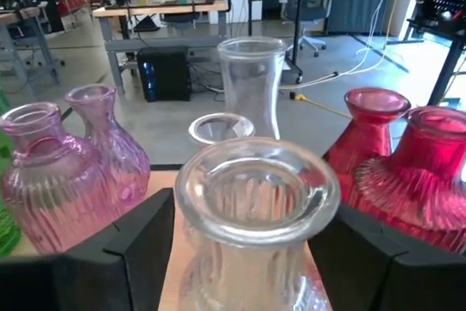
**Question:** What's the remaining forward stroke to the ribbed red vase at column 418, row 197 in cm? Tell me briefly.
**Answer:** Around 2.3 cm to go.

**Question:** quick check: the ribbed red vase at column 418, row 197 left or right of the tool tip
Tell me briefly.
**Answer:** Right!

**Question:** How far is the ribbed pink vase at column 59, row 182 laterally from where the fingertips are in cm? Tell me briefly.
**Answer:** 10.0 cm to the left or so.

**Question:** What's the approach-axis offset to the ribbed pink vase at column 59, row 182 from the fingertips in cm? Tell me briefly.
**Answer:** About 4.6 cm.

